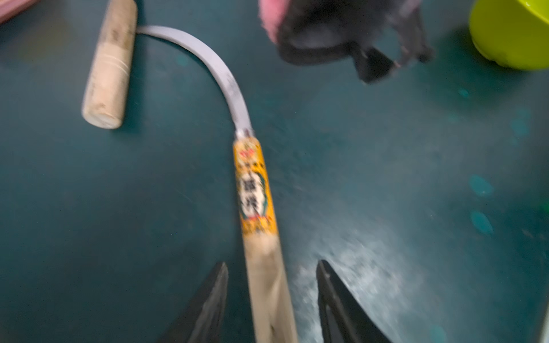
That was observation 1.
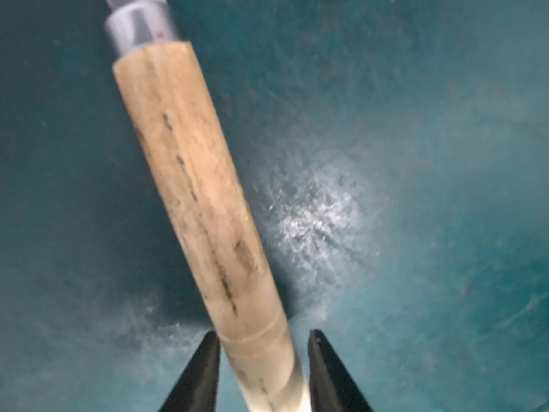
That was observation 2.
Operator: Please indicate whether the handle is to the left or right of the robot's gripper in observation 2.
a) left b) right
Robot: a
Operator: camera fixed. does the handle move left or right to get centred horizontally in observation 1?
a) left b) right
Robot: b
